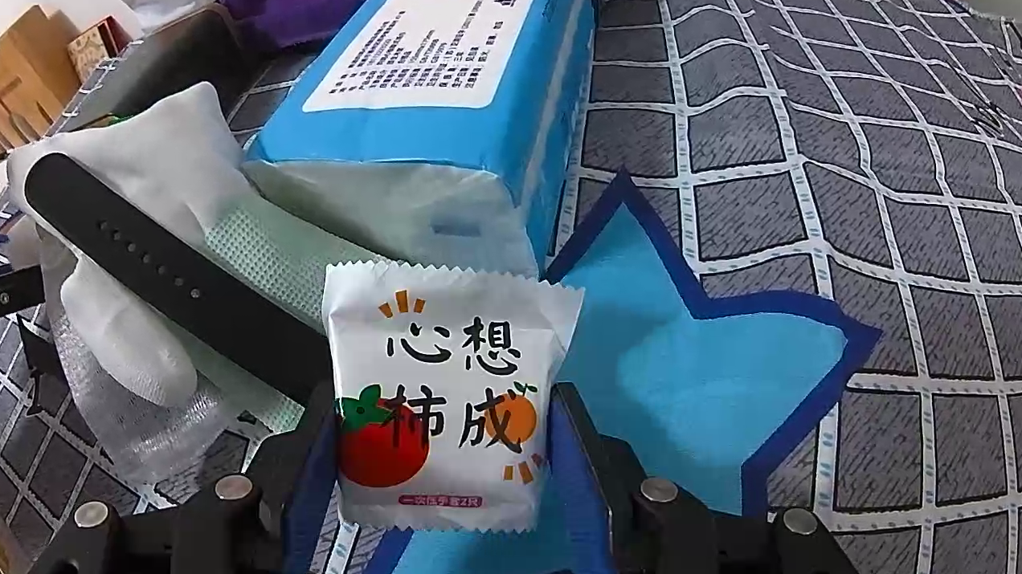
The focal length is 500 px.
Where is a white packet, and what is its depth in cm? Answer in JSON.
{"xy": [447, 360], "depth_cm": 10.9}
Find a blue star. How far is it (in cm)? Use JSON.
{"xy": [710, 386], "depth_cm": 11.5}
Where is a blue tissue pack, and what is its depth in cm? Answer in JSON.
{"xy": [425, 136], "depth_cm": 12.5}
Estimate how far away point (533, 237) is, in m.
0.14
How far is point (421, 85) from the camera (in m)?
0.14
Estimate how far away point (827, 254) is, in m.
0.12
